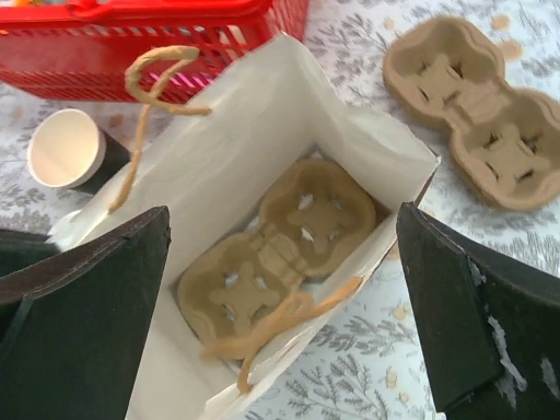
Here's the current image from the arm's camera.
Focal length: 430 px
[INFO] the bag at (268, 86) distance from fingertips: 16 cm
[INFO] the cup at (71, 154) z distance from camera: 46 cm
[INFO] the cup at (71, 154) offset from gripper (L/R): left: 23 cm
